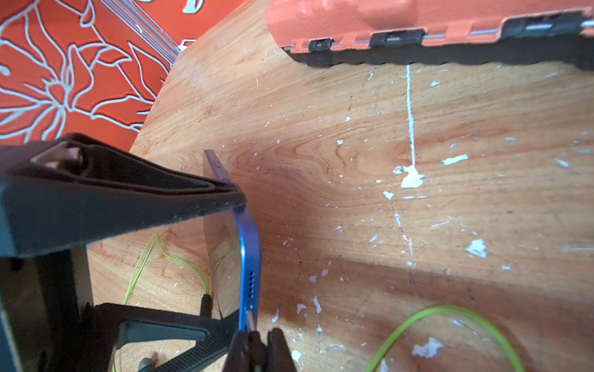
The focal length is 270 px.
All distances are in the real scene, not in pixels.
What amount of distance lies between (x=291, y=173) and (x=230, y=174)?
0.079 m

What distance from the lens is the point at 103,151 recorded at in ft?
0.352

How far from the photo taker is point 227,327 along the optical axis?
0.472 ft

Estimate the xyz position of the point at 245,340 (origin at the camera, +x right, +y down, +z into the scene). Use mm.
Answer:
(-17, 46, 84)

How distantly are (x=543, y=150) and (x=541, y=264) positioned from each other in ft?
0.151

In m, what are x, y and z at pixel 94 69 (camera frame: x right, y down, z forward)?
(-0.433, -0.232, 0.525)

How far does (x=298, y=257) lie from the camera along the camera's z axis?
0.174 metres

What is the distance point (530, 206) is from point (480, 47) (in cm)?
7.4

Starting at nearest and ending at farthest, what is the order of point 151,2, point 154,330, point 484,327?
point 484,327
point 154,330
point 151,2

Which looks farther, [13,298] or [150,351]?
[150,351]

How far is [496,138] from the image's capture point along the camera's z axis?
0.467 feet

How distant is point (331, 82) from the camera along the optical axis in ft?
0.771

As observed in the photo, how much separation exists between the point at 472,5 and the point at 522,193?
0.078 m

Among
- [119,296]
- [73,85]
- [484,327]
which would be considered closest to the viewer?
[484,327]

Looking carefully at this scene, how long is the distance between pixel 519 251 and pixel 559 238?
12mm

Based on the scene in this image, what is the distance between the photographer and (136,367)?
0.215m

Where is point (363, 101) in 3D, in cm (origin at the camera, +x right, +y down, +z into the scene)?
(4.6, -5.6, 20.3)

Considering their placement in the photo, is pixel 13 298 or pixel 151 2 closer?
pixel 13 298

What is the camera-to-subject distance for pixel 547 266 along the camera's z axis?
112 millimetres

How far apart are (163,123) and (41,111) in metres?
0.241

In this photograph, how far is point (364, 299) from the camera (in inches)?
5.52

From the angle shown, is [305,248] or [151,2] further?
[151,2]

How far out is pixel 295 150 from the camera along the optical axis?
0.729 ft
